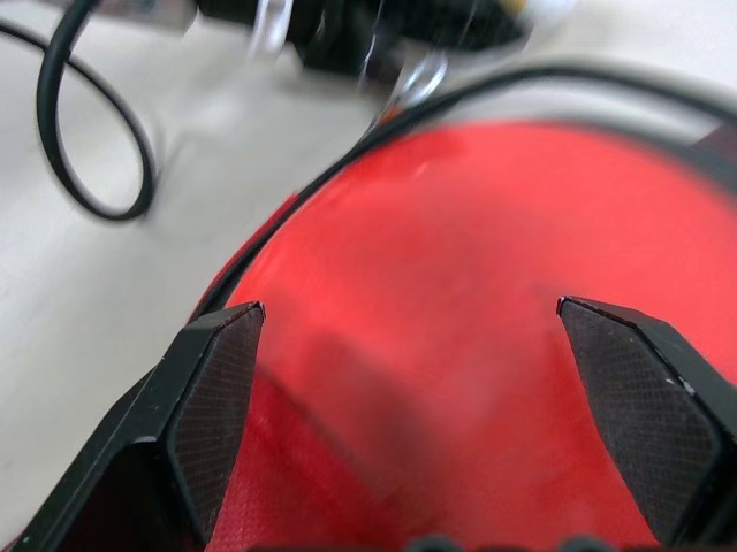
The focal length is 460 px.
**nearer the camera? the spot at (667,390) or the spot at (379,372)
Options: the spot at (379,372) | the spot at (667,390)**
the spot at (667,390)

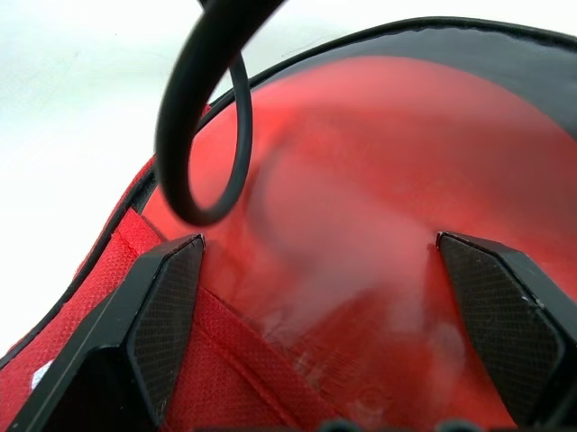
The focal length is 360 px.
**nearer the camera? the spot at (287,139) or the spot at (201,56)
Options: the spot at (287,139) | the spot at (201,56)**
the spot at (201,56)

